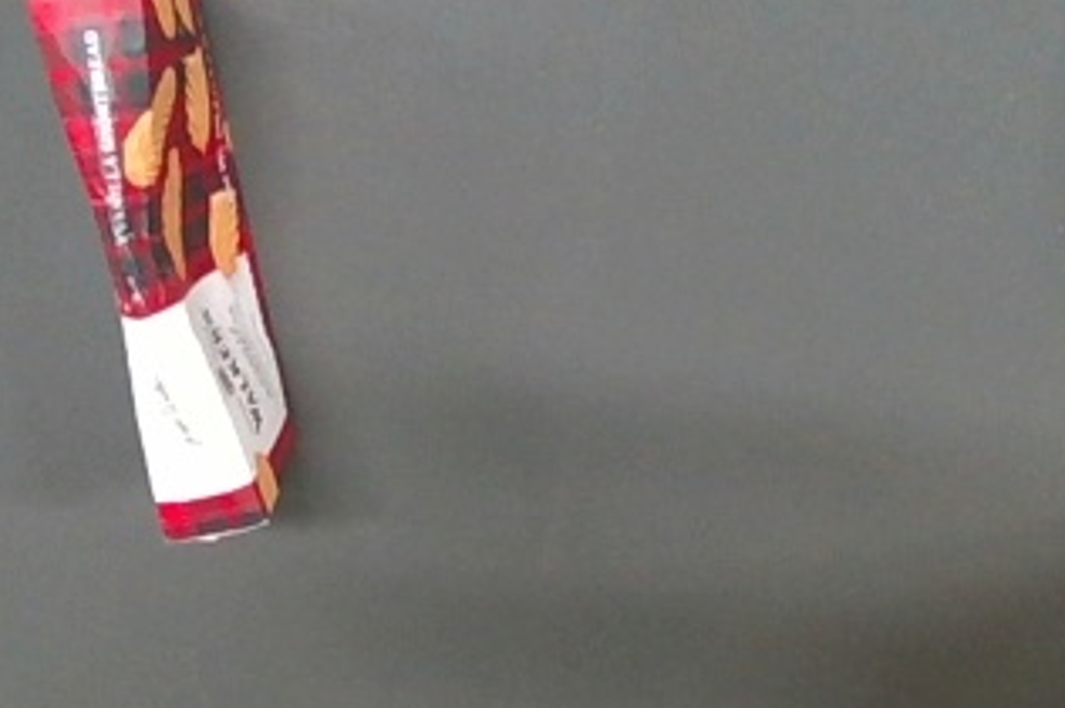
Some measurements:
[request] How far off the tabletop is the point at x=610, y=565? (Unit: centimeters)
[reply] 0.0 centimetres.
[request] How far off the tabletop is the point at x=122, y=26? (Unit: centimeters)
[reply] 10.0 centimetres.
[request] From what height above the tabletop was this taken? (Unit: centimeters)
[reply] 56.2 centimetres.
